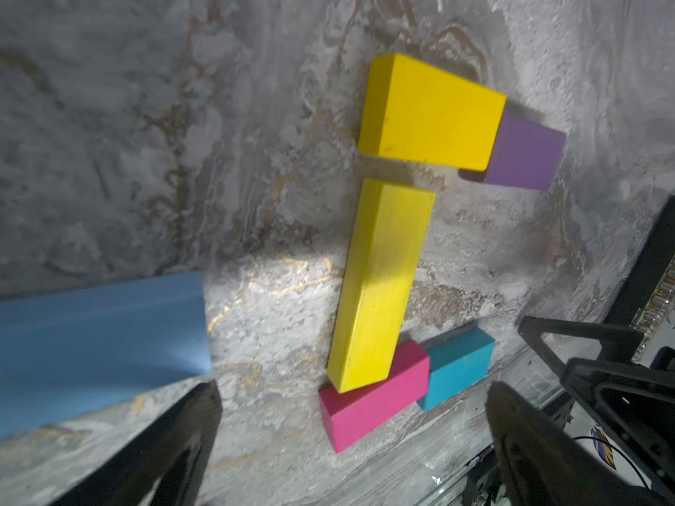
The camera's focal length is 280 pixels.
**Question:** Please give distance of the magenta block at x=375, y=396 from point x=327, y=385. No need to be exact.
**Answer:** ~1 inch

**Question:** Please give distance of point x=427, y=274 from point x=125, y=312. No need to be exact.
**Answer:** ~5 inches

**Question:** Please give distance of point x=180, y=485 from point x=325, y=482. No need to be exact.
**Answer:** ~5 inches

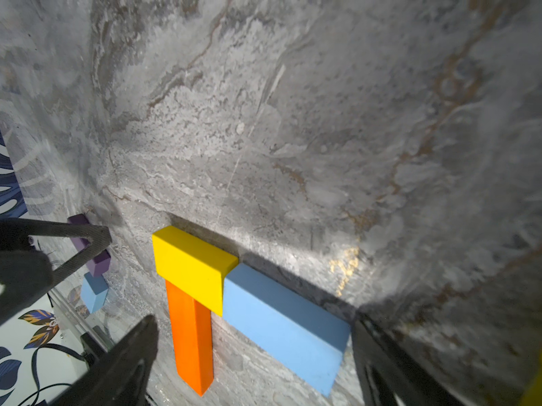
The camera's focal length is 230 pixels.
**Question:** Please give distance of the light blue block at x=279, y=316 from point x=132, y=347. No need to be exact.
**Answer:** ~2 inches

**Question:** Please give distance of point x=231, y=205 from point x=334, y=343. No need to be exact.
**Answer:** ~3 inches

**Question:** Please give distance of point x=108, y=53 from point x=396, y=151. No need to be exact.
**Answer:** ~7 inches

